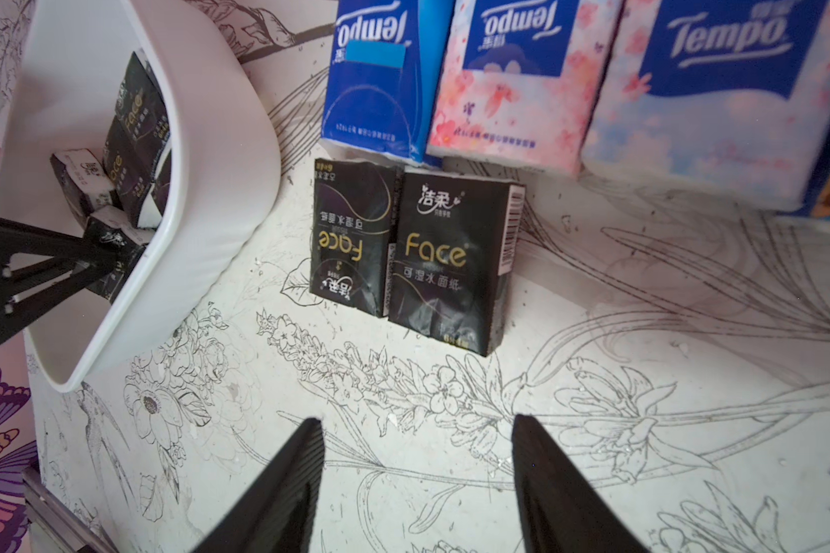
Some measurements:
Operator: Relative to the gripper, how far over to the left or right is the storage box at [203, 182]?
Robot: Left: 0.096 m
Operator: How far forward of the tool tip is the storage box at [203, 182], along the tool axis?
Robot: ~0.082 m
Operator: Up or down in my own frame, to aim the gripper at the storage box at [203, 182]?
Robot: Up
